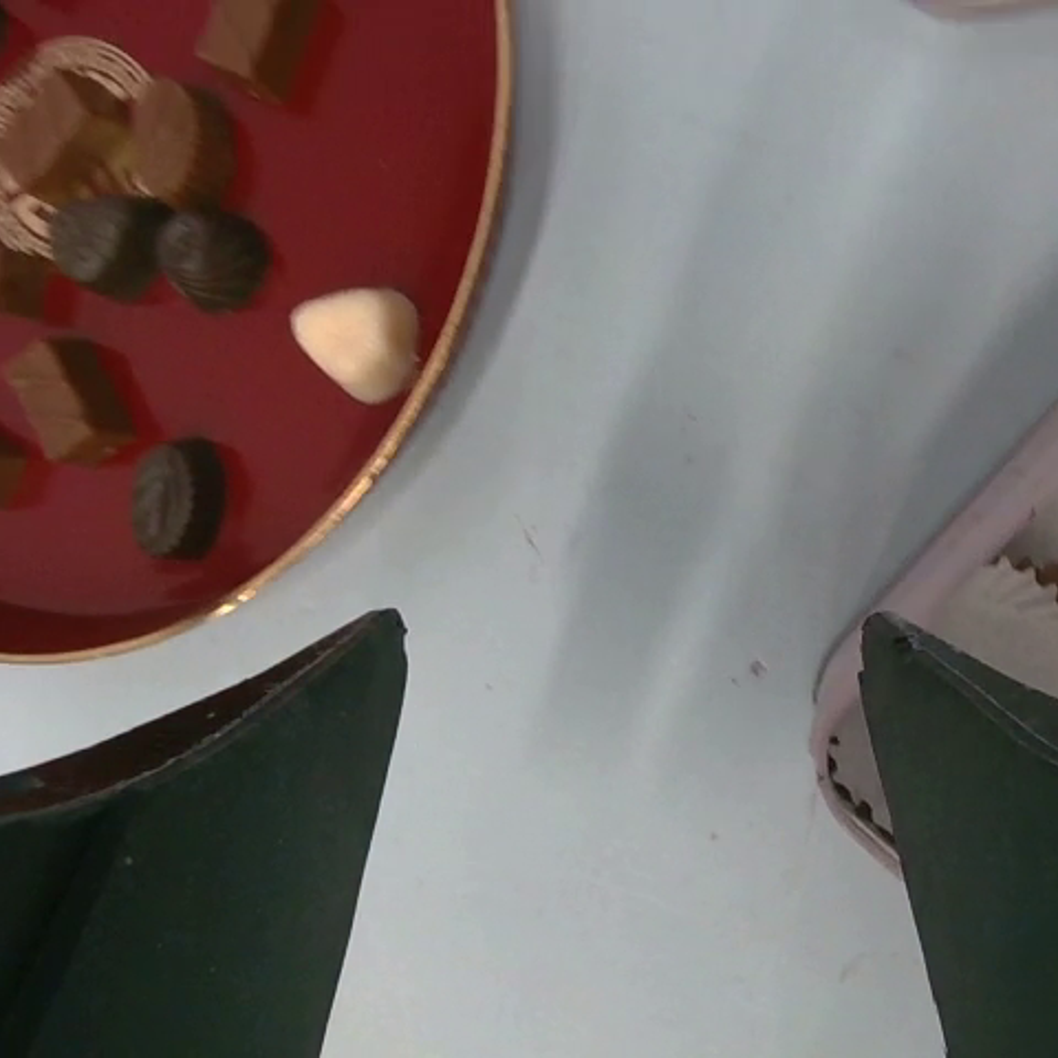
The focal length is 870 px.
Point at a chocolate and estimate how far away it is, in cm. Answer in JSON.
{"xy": [69, 397], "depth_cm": 24.9}
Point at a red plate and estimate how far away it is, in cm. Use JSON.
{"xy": [369, 177], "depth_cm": 24.2}
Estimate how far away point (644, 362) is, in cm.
23.0
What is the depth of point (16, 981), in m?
0.061
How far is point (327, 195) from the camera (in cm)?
24.6
